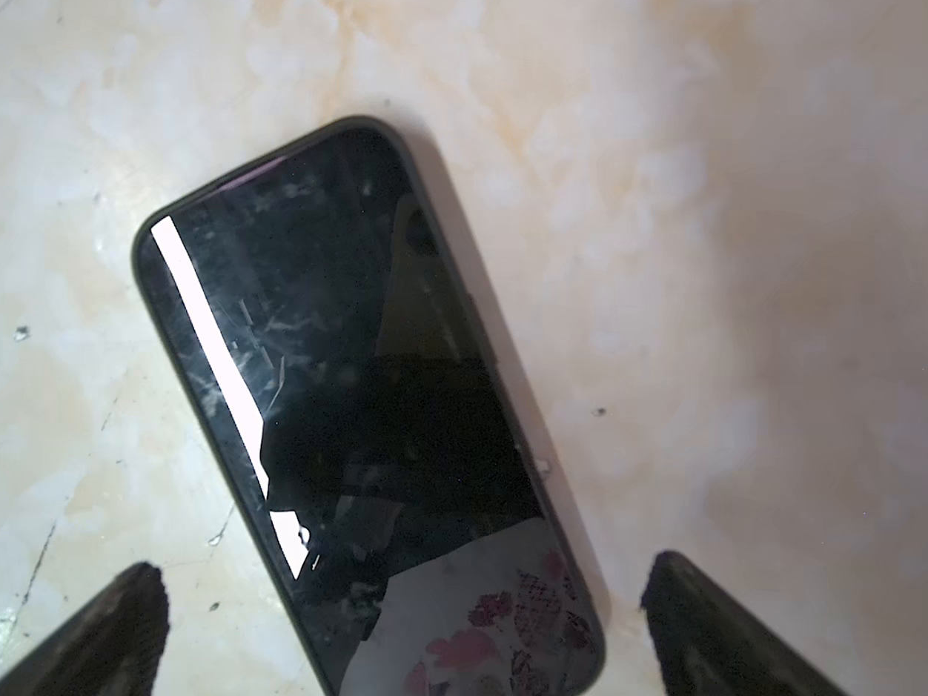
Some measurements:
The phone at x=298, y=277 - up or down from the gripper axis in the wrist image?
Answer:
Up
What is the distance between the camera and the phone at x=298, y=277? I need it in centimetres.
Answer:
12.3 cm
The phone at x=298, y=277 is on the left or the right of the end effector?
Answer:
Left
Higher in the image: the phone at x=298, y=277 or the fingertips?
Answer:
The phone at x=298, y=277
